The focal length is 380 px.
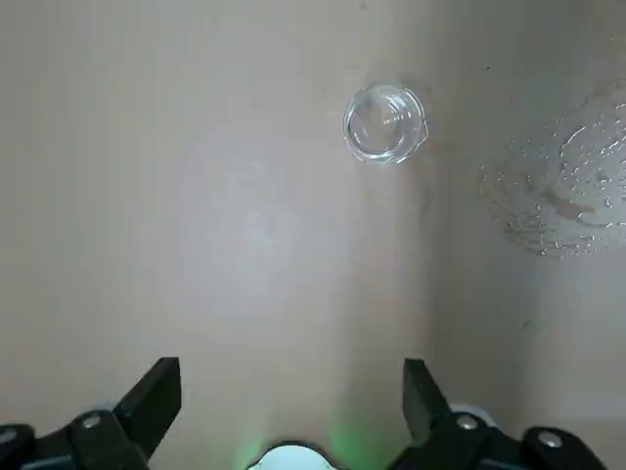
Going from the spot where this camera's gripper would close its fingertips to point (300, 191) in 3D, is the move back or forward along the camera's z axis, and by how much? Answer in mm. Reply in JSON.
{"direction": "forward", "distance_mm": 419}

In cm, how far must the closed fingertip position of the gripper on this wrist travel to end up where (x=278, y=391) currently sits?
56.8

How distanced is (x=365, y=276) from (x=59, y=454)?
20.95 inches

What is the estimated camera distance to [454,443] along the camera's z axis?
0.09 metres

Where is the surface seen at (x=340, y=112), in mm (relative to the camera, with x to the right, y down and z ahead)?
(37, -182, 540)

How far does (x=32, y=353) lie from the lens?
69.6 centimetres

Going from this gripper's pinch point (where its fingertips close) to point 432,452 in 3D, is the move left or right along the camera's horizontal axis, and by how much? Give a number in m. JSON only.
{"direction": "right", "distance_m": 0.033}

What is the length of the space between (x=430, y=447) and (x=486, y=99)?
0.54m

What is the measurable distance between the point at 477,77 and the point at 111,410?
56.4 cm

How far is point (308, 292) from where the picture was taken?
61.9 cm

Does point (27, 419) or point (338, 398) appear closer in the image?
point (338, 398)

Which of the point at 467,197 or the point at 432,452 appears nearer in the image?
the point at 432,452

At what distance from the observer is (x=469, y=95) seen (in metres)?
0.52

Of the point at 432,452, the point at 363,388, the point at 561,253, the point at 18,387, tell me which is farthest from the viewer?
the point at 18,387

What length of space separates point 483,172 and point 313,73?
0.924 ft

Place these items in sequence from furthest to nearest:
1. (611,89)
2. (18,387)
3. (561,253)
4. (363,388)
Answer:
(18,387), (363,388), (561,253), (611,89)

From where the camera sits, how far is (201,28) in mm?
523

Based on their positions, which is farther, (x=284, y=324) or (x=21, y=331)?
(x=21, y=331)

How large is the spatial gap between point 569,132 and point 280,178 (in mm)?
414

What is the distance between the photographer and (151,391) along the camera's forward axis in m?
0.12

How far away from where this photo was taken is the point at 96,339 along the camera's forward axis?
2.220 ft

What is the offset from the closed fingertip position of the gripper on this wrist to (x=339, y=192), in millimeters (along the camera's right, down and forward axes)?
(46, -123, 415)

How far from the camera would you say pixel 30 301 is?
26.18 inches

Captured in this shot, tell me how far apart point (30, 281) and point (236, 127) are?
457 millimetres

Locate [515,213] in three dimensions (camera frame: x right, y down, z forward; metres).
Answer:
(0.299, -0.039, 0.560)

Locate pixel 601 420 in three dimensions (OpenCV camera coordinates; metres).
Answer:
(0.490, 0.308, 0.645)

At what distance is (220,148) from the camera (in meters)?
0.57
